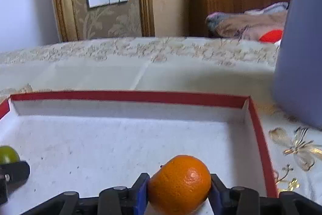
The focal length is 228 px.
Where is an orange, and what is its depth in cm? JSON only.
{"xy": [179, 186], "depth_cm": 11.4}
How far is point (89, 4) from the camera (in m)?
0.764
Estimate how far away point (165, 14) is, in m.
1.019
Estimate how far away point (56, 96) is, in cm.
25.6
